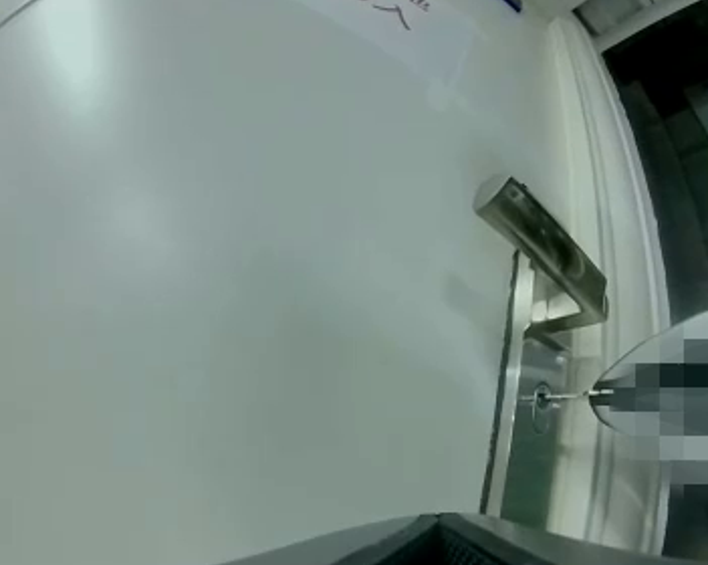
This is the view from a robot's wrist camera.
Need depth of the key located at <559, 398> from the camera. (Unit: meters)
0.181m.

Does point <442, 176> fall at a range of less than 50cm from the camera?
Yes.

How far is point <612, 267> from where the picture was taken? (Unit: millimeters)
244mm.

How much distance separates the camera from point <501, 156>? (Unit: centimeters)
27.1cm.

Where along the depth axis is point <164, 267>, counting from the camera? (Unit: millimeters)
135mm.

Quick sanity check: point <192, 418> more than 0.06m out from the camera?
Yes.

